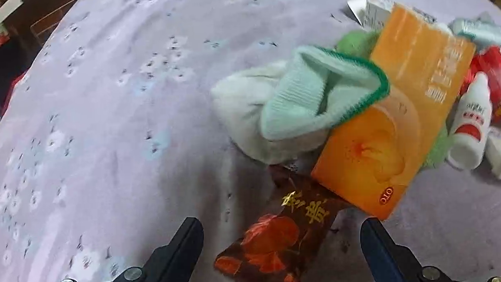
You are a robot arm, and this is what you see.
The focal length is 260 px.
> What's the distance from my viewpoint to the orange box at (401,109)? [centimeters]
10.7
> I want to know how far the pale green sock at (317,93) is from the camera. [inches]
4.2
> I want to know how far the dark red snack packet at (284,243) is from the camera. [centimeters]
11.0
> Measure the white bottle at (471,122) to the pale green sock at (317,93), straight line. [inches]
4.6
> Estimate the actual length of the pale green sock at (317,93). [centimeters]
5.3
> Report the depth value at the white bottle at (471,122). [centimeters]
13.9
